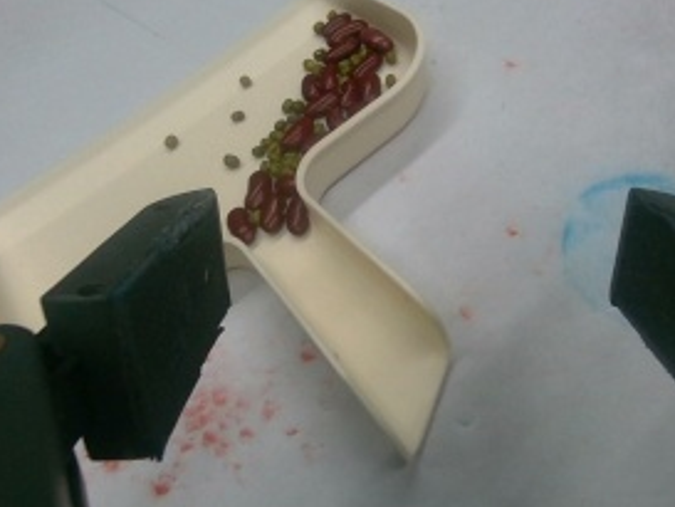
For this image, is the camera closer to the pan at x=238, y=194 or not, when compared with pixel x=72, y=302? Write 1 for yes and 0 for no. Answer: 0
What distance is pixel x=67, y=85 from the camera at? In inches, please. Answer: The depth of pixel x=67, y=85 is 10.5 in.
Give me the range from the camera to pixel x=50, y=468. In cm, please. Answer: The distance between the lens and pixel x=50, y=468 is 5.6 cm.
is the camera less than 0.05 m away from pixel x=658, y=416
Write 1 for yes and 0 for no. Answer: 0
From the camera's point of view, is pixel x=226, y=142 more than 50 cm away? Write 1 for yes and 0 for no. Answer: 0
